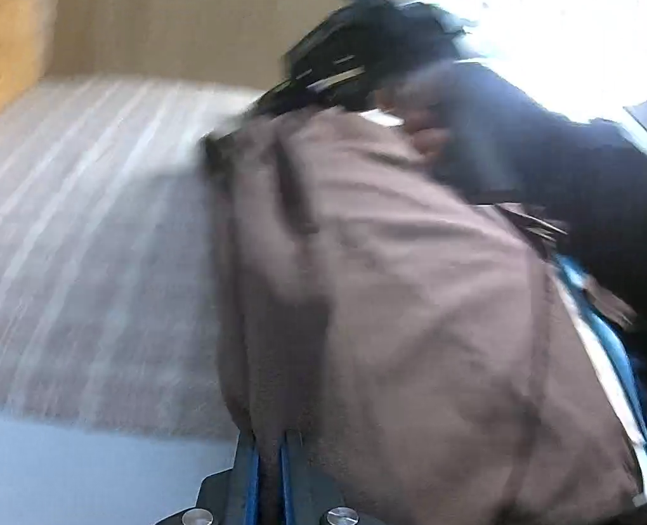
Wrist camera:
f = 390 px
### Can you tell how far the spot at (96,180) is from the camera? (in centimeters) Format: JSON
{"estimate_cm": 31.4}

### i need the depth for the checked bed cover seen at (75,239)
(in centimeters) Format: JSON
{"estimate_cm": 25.4}

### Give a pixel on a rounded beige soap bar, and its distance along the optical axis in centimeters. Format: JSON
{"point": null, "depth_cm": null}

